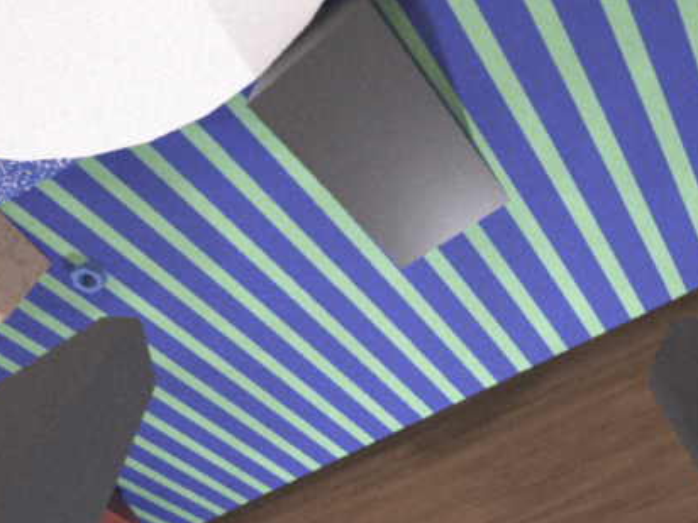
Q: Give the two-axis move, ignoring depth, that centers the gripper on the block seen at x=376, y=129. [m]
A: 0.002 m to the left and 0.018 m up to line up with the block seen at x=376, y=129.
Q: Compute the displacement from the fingertips to the point at x=664, y=491 in the end-effector frame. [m]
A: Roughly 0.209 m to the right, 0.263 m down and 0.143 m forward.
Q: The nut seen at x=87, y=281, left or right of the fingertips, and how much in m?
A: Best guess: 0.135 m to the left.
Q: After a 0.04 m push forward along its pointing axis, is the end effector still shy of the block seen at x=376, y=129?
A: yes
Q: Distance of the nut seen at x=87, y=281 from the lens in m?
A: The nut seen at x=87, y=281 sits about 0.231 m away.
